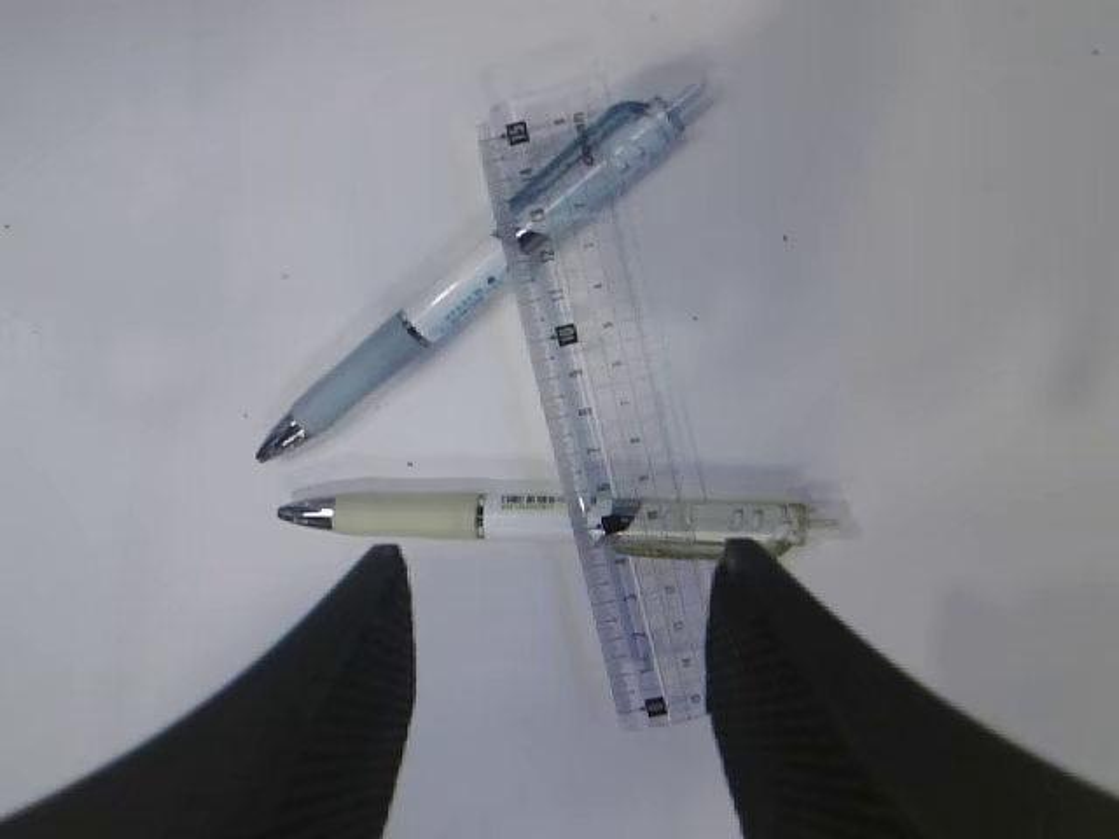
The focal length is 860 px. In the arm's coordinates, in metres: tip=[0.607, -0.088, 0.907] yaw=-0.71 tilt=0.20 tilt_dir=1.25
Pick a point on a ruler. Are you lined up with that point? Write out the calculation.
Ruler: at (597, 353)
Where the gripper would land: (578, 385)
Error right in the image ~ 0.005 m
Error up in the image ~ 0.008 m
Image right, in the arm's axes = (cos(yaw), sin(yaw)) = (cos(-0.71), sin(-0.71)) = (0.758, -0.652)
Image up, in the arm's axes = (-sin(yaw), cos(yaw)) = (0.652, 0.758)
Move = error right * image right + error up * image up = 0.005 * (0.758, -0.652) + 0.008 * (0.652, 0.758) = (0.009, 0.003) m
New position = tip + move = (0.607, -0.088) + (0.009, 0.003) = (0.616, -0.085) m
Length of the move = sqrt(0.009**2 + 0.003**2) = 0.009 m
Lined up (within 0.02 m)? 0.009 < 0.02, so yes
